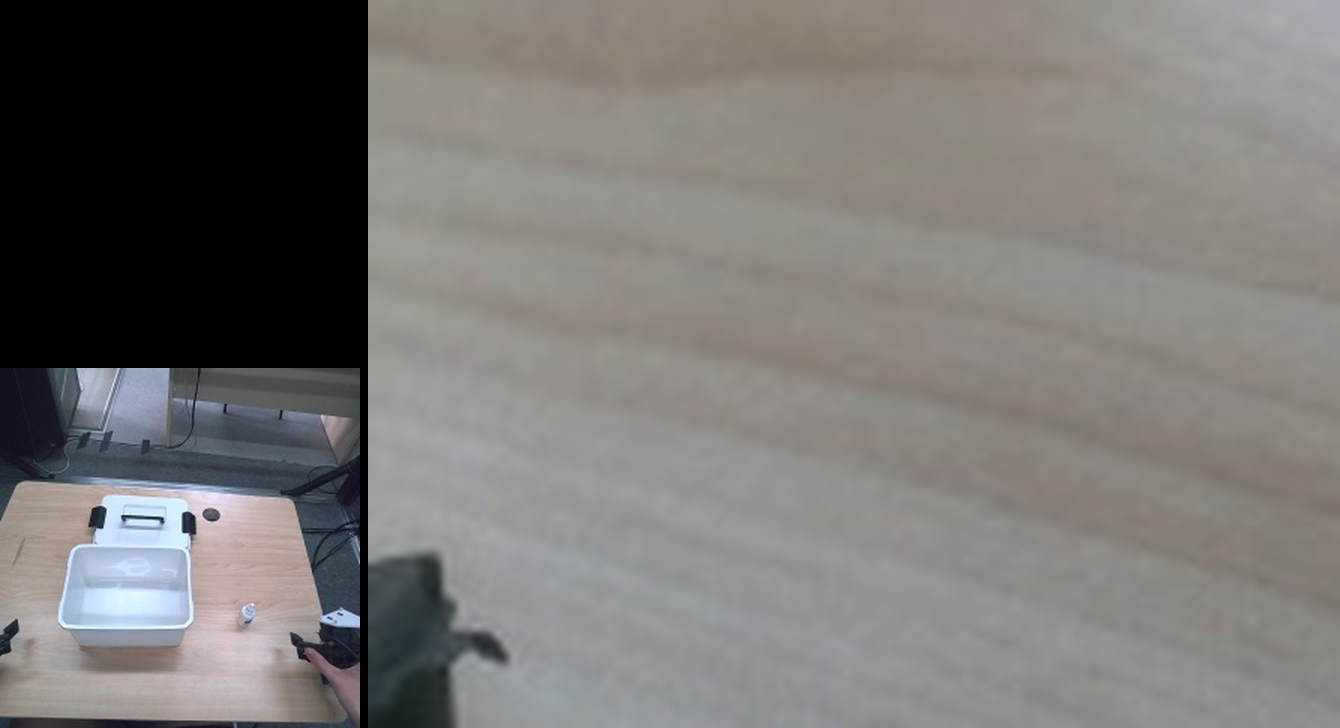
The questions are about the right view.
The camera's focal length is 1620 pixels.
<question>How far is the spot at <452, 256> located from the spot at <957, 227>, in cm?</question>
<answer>Best guess: 5.1cm.</answer>
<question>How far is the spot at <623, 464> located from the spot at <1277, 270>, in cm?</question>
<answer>Best guess: 7.1cm.</answer>
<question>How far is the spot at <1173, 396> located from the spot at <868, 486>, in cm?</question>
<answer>Best guess: 3.3cm.</answer>
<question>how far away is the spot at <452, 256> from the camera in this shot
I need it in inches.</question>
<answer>Estimated at 6.5in.</answer>
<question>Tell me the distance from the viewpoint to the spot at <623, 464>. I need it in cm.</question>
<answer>Approximately 15.4cm.</answer>
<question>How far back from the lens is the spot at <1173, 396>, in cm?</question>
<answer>16.3cm or so.</answer>
